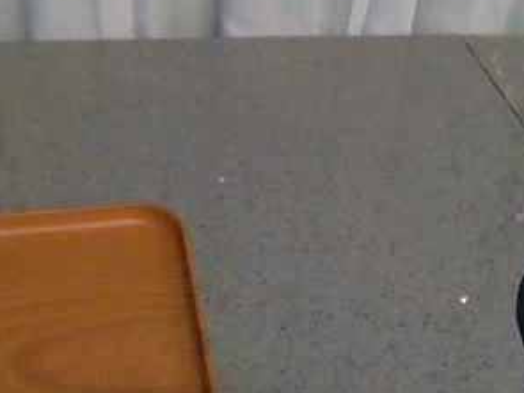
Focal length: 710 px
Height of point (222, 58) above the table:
0.000 m
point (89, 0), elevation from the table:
0.043 m
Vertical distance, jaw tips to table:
0.238 m
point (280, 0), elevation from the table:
0.046 m
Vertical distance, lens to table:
0.312 m
